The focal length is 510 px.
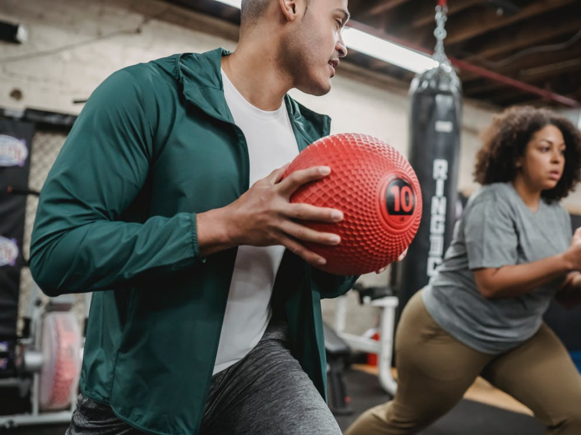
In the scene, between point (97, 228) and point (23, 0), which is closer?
point (97, 228)

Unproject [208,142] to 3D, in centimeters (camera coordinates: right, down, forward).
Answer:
(-19, -17, 116)

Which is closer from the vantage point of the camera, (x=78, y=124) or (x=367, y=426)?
(x=78, y=124)

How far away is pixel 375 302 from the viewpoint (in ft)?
15.5

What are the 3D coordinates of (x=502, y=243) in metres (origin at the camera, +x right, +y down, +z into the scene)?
(0.91, 0.11, 2.16)

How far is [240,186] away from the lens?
1.19m

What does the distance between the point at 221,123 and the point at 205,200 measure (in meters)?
0.20

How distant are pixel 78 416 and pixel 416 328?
1.54 m

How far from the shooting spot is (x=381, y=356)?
467cm

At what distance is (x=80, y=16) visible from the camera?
206 inches

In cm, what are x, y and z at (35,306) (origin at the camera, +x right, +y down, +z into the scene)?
(-203, 71, 410)

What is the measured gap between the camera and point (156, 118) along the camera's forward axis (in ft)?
3.68

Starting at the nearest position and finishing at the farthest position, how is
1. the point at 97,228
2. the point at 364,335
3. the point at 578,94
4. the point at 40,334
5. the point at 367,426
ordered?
the point at 97,228, the point at 367,426, the point at 40,334, the point at 364,335, the point at 578,94

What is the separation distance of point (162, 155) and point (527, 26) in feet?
20.0

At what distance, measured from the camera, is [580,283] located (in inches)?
93.6

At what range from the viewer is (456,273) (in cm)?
234

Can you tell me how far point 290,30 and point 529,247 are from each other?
1.52 metres

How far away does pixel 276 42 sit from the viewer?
134 centimetres

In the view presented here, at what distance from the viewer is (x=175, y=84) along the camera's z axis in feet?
3.92

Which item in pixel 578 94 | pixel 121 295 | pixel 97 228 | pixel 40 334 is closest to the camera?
pixel 97 228

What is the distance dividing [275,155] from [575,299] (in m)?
1.87

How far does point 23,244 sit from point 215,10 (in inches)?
127

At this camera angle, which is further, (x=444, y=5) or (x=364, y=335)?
(x=364, y=335)
